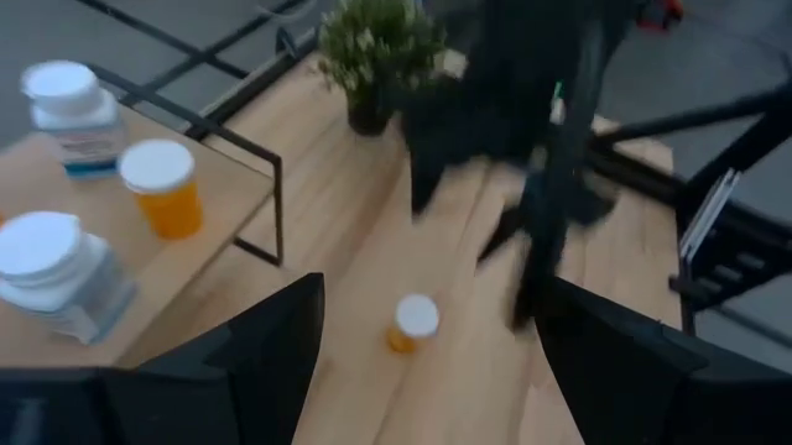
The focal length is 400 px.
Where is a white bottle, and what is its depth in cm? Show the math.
Location: (67, 284)
Endpoints: (34, 315), (84, 232)
Apparent span = √((84 - 34)² + (315 - 232)²) = 97 px
Real span ≈ 5.2 cm
Depth = focal length × real span / apparent span = 400 × 5.2 / 97 = 21.4 cm
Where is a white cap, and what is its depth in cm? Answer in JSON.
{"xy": [155, 162], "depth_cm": 26.8}
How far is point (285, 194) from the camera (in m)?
0.541
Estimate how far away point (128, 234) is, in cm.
30.4
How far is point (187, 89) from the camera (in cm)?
184.7
